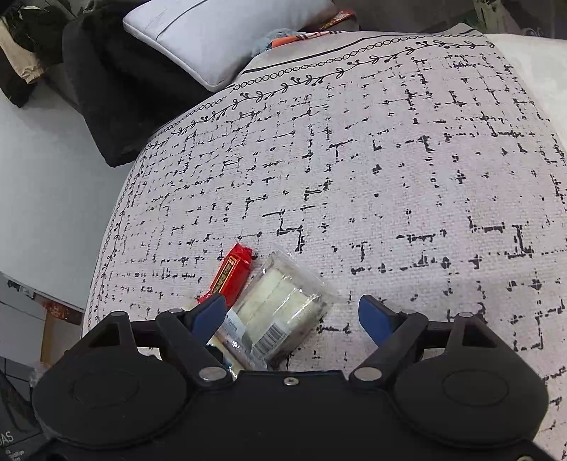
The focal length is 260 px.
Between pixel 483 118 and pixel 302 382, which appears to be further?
pixel 483 118

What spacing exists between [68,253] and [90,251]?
5.16 inches

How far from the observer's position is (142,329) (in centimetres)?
8.3

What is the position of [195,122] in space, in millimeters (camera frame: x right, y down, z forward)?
(-153, -178, 380)

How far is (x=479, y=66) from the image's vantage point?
0.179m

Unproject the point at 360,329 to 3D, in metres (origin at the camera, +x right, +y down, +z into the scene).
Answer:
(0.043, 0.060, 0.154)

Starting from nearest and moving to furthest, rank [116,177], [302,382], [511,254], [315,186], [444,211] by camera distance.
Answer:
[302,382] → [511,254] → [444,211] → [315,186] → [116,177]

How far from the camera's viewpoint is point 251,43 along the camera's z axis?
35.9 centimetres

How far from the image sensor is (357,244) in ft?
0.592

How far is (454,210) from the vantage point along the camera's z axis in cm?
15.2

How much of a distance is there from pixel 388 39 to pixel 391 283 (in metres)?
0.298

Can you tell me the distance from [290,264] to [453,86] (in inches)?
8.81

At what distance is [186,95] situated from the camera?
394mm

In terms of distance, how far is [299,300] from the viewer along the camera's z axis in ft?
0.542

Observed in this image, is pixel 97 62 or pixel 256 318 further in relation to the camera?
pixel 97 62

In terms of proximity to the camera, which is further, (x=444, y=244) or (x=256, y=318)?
(x=256, y=318)

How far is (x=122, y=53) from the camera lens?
31.8 cm

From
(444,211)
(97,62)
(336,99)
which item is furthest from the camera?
(97,62)

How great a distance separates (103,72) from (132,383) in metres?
0.517

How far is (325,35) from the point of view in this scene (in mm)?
297

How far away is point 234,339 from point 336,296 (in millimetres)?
79

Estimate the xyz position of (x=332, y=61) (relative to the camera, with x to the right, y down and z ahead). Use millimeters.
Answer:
(54, -221, 287)

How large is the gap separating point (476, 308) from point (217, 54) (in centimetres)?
46.2
